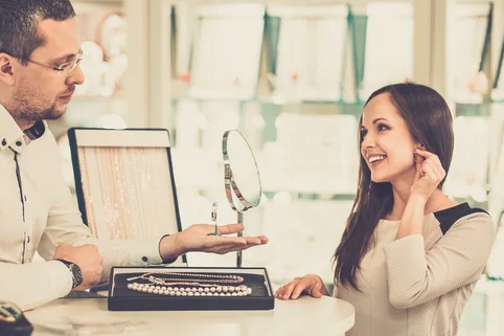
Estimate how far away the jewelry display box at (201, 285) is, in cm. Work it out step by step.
Edge pixels: (108, 290), (272, 290)
Physical size ≈ 38.0 cm
Size in the image = 272 - 108 = 164 px
Focal length ≈ 890 px
Depth = focal length * physical size / size in the image = 890 * 38.0 / 164 = 206.2 cm
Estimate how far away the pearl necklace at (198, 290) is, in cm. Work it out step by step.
Edge pixels: (128, 289), (251, 292)
Physical size ≈ 28.5 cm
Size in the image = sqrt((251 - 128)^2 + (292 - 289)^2) = 123 px
Depth = focal length * physical size / size in the image = 890 * 28.5 / 123 = 206.2 cm
